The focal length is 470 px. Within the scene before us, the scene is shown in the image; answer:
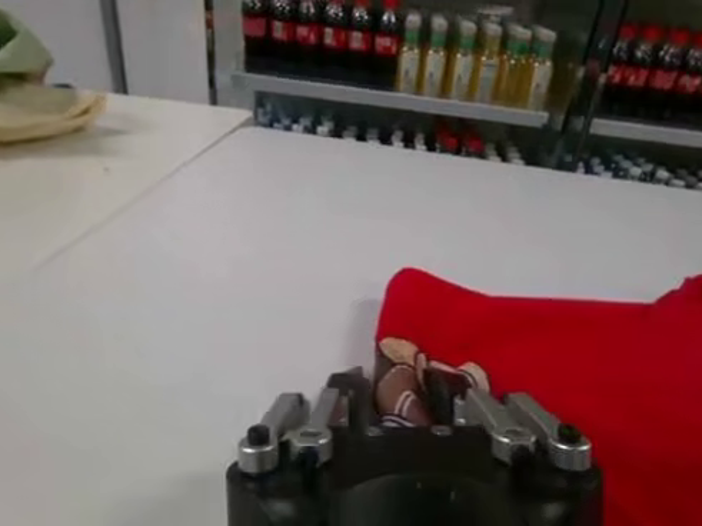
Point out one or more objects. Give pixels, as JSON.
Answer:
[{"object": "shirt", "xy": [599, 386]}]

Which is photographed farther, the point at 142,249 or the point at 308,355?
the point at 142,249

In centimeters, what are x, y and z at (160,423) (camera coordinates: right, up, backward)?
(-8.3, -7.1, -20.9)

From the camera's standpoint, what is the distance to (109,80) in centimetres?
197.4

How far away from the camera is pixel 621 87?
1.263 m

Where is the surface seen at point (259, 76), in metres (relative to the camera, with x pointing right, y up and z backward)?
(-0.252, 0.515, -1.319)

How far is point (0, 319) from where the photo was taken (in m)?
0.255

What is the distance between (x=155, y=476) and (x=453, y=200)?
0.358 meters

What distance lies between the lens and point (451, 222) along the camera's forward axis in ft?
1.382

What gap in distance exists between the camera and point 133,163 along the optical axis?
0.469 m

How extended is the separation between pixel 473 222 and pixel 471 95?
101.3 cm

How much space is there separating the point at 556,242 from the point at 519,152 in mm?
1185

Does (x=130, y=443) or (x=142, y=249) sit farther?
(x=142, y=249)

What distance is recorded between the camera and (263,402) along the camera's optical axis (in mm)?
224

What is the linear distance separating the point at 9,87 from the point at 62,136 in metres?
0.060

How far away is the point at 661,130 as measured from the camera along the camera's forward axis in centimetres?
125.9

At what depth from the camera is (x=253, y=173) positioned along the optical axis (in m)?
0.477

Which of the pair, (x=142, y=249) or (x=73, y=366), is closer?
(x=73, y=366)
